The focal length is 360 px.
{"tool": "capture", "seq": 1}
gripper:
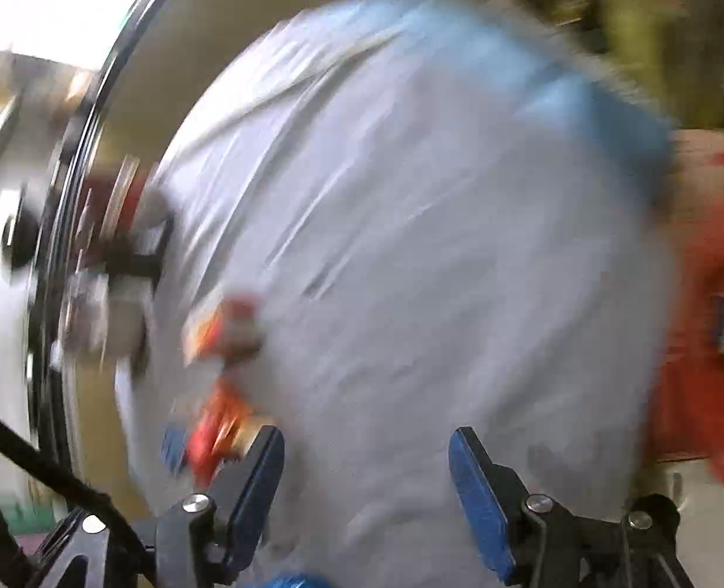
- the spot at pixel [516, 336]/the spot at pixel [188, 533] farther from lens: the spot at pixel [516, 336]
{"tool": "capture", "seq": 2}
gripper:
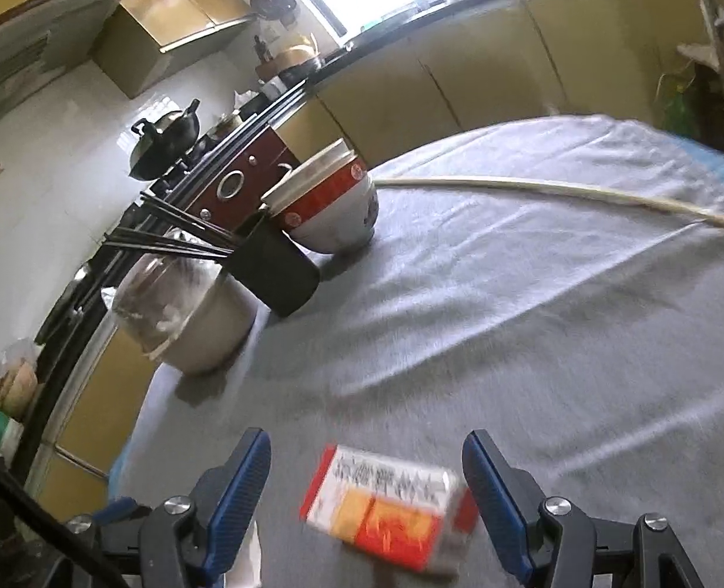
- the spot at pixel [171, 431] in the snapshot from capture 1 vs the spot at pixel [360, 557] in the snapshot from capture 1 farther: the spot at pixel [171, 431] in the snapshot from capture 1
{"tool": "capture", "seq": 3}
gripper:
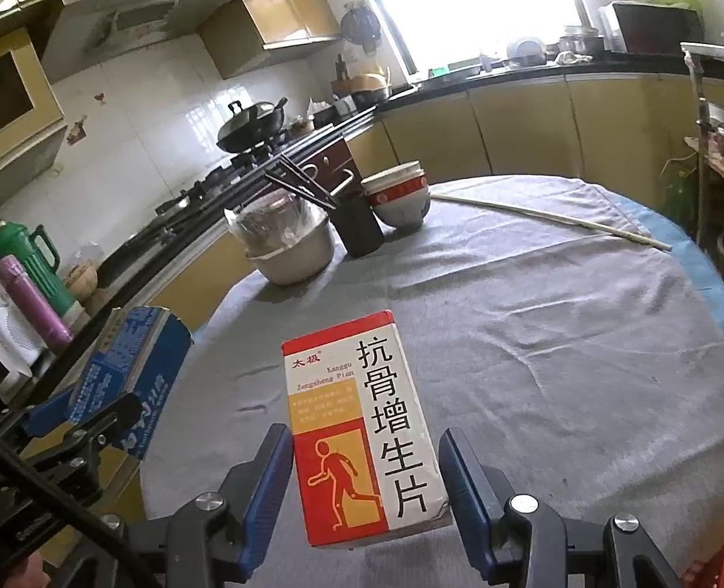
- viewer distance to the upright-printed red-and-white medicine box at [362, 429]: 11 cm
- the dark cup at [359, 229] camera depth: 63 cm
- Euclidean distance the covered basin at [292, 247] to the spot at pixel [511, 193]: 42 cm
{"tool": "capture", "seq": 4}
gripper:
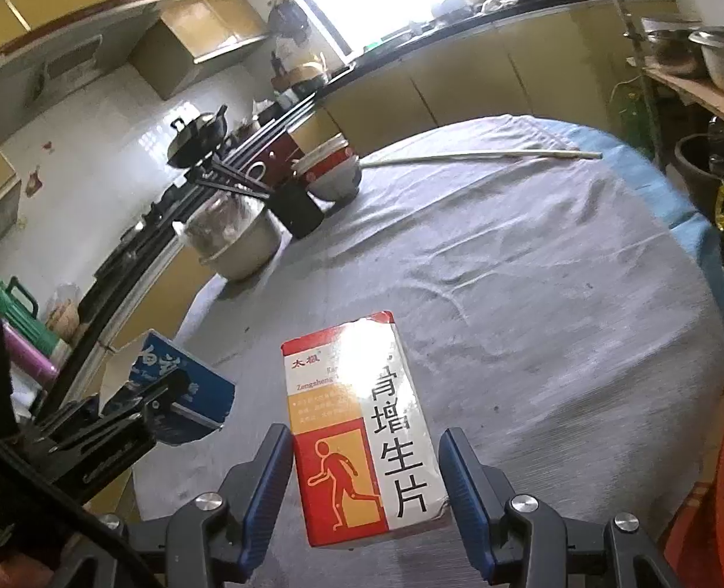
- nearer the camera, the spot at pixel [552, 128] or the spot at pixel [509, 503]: the spot at pixel [509, 503]
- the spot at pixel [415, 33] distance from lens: 138 cm
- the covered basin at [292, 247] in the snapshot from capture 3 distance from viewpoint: 61 cm
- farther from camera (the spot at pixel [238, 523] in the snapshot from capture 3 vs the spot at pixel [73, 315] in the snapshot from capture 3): the spot at pixel [73, 315] in the snapshot from capture 3
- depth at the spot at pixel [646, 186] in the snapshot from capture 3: 116 cm
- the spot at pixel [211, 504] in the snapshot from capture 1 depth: 7 cm
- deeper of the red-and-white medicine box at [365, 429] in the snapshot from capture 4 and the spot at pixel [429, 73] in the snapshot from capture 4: the spot at pixel [429, 73] in the snapshot from capture 4
